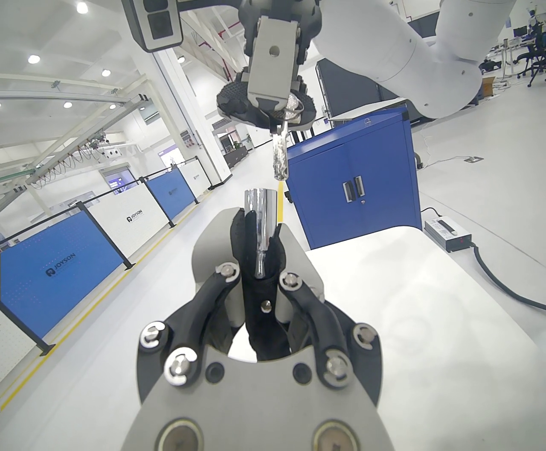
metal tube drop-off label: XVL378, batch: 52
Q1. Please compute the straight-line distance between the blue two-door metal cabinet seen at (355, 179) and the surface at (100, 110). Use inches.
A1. 256.9in

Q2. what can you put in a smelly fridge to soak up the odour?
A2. an open box of baking soda

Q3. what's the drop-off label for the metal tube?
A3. XVL378

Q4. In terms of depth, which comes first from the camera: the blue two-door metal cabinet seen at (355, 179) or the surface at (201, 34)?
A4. The blue two-door metal cabinet seen at (355, 179)

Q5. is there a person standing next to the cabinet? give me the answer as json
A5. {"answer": "no"}

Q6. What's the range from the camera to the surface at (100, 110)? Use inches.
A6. 190.9in

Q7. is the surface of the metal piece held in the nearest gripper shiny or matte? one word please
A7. shiny

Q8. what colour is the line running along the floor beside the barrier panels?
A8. The line on the floor is yellow.

